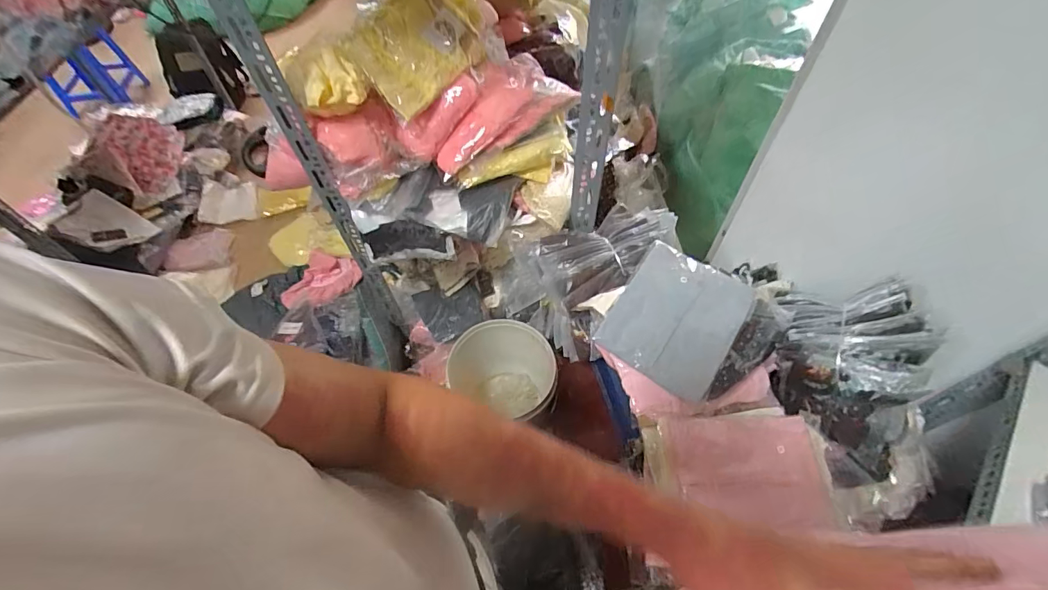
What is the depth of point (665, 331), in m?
0.80
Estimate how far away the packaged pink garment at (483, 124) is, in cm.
98.8
